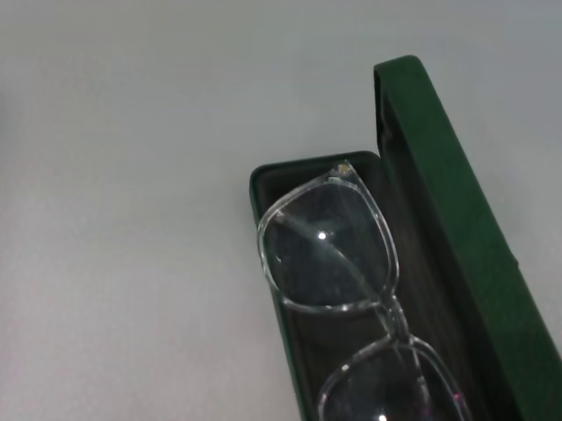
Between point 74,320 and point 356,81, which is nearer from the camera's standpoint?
point 74,320

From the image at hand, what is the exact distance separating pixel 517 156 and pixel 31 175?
9.89 inches

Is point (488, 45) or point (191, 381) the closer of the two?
point (191, 381)

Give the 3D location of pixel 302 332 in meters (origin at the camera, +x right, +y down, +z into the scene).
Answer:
(0.006, 0.049, 0.215)

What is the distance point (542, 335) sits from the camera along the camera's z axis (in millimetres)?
154

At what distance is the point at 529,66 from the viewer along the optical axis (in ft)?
1.07

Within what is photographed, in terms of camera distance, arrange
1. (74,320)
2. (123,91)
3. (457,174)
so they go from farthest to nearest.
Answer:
1. (123,91)
2. (74,320)
3. (457,174)

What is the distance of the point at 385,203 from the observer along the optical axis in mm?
251

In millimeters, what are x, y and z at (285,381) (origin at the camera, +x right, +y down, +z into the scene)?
(-1, 71, 222)

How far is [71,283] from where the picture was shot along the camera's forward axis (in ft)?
0.77

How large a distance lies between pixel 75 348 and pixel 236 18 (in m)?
0.21

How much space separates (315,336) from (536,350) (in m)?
0.09

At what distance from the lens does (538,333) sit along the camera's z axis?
15.5 centimetres

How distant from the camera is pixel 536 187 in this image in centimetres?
28.3

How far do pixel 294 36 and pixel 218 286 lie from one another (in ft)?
0.54

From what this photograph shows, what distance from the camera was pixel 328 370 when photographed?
209 millimetres

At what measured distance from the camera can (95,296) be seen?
23.3 centimetres

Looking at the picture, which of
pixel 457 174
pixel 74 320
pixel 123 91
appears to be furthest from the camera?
pixel 123 91

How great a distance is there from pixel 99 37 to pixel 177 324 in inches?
6.94

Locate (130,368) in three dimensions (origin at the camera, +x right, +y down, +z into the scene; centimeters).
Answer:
(-6.4, 6.4, 22.0)

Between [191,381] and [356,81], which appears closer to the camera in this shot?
[191,381]

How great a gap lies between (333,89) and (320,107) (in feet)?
0.05

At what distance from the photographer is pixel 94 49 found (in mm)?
300
